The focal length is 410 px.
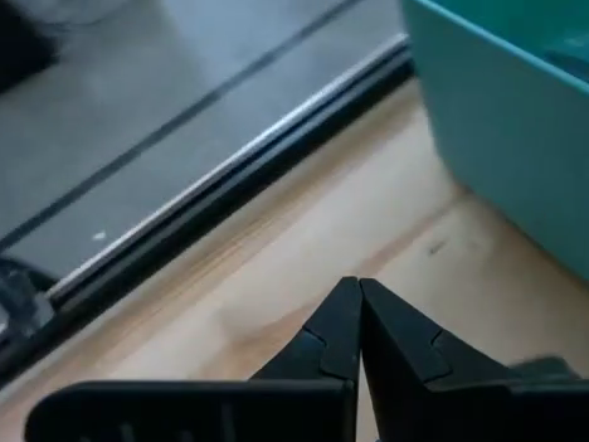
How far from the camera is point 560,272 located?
18.7 centimetres

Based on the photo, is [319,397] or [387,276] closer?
[319,397]

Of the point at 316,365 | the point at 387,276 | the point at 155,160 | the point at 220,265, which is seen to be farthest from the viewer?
the point at 155,160

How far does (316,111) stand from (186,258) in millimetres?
129

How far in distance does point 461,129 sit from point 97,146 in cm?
190.2

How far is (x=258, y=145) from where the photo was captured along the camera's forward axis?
277 mm

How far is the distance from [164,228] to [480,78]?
0.655 feet

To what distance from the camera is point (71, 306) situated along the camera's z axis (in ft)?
0.81

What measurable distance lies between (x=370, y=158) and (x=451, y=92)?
0.314 feet

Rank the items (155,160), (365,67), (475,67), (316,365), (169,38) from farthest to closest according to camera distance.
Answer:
(169,38)
(155,160)
(365,67)
(475,67)
(316,365)

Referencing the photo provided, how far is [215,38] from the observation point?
6.532ft

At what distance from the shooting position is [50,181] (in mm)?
1781

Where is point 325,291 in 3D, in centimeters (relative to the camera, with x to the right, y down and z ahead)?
(1.7, 3.8, 21.9)

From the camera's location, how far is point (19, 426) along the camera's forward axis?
233mm

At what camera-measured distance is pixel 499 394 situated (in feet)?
0.13

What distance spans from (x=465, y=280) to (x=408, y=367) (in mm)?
153

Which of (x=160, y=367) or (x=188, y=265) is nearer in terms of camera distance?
(x=160, y=367)

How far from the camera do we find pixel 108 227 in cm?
154.2

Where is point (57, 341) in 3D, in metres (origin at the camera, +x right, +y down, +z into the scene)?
(-0.140, 0.072, 0.250)

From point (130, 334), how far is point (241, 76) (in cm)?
170.6

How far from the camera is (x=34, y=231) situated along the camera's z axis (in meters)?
1.65

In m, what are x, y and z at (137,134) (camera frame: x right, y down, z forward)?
(-0.661, -0.369, 1.785)

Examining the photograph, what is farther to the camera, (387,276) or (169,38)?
(169,38)
